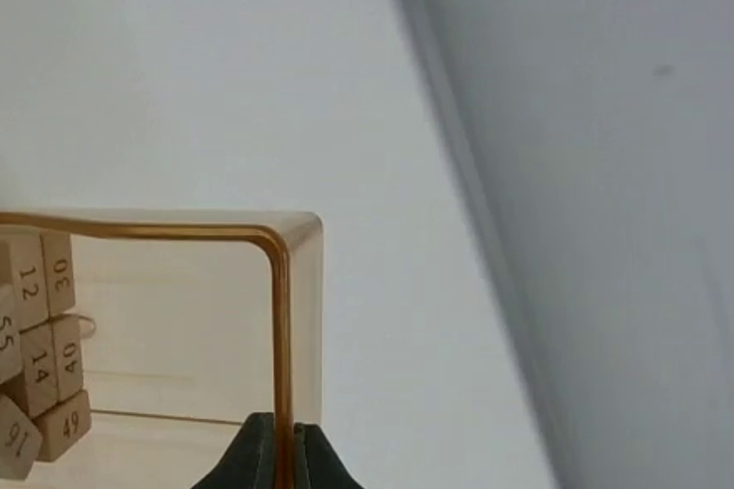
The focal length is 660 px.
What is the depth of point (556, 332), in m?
0.66
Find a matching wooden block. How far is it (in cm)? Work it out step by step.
Position in the image: (65, 327)
Edges: (65, 315), (71, 394)
Size in pixels = sqrt((71 - 65)**2 + (394 - 315)**2) = 79 px
Real size ~ 2.7 cm
Depth = focal length * real size / size in pixels = 660 * 2.7 / 79 = 22.6 cm
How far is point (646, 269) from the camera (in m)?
0.56
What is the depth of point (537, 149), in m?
0.56
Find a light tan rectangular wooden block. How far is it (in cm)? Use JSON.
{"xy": [69, 419], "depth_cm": 22.0}
